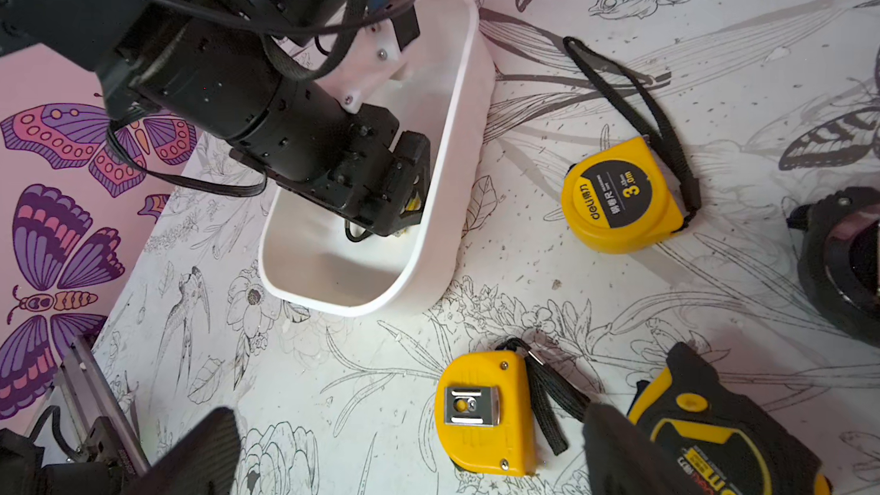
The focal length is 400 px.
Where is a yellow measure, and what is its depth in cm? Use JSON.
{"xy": [618, 204], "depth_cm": 21.9}
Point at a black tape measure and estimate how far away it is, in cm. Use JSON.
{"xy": [736, 452], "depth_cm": 15.1}
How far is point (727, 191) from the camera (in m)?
0.215
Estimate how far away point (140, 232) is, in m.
0.683
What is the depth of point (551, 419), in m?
0.220
